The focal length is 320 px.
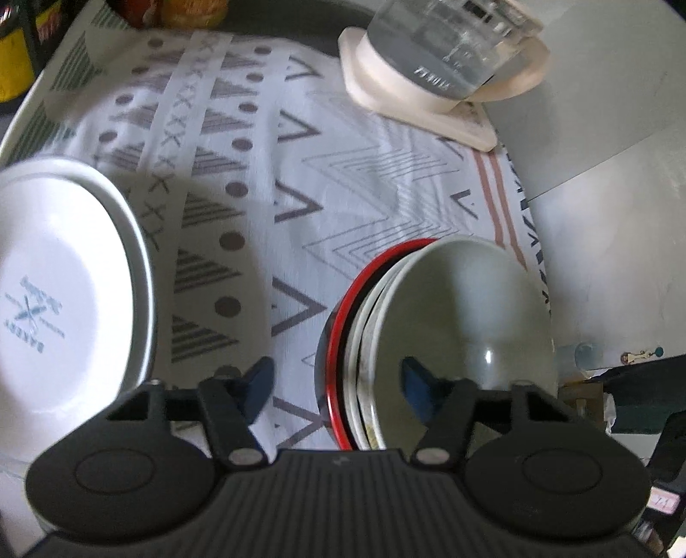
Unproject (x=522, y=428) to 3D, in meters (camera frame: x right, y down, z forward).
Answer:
(0.045, 0.035, 0.063)

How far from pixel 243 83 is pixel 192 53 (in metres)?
0.076

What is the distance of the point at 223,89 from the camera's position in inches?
9.82

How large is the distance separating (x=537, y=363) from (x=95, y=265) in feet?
0.997

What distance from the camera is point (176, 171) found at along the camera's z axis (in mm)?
215

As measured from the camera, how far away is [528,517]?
0.122 ft

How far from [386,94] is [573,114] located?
54.5cm

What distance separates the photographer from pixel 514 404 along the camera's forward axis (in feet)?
0.253

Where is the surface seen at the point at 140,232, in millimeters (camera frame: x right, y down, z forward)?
(-112, -30, 156)

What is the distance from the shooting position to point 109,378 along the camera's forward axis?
156 millimetres

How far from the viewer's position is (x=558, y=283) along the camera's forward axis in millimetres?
833

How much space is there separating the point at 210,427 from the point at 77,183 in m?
0.182

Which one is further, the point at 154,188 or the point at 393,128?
the point at 393,128

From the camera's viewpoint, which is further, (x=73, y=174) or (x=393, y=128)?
(x=393, y=128)

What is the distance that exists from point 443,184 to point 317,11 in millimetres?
288

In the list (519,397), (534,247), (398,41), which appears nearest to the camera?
(519,397)

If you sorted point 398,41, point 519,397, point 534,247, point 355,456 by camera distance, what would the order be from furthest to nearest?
point 534,247 → point 398,41 → point 519,397 → point 355,456

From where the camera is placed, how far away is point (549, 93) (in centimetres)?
44.9

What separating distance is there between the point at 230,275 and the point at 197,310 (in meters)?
0.034

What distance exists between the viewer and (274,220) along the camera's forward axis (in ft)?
0.778

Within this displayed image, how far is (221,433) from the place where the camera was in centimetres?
6.7

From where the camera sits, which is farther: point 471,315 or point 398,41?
point 398,41

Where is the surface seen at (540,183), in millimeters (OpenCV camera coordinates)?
(623, -316, 809)
